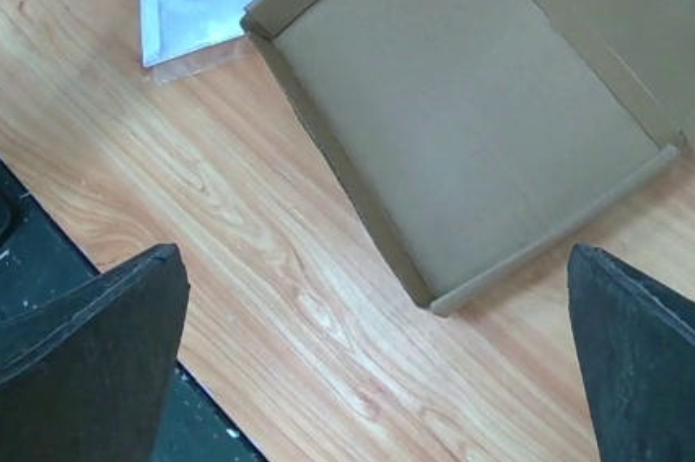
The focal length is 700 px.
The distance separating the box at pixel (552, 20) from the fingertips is twenty-six centimetres.
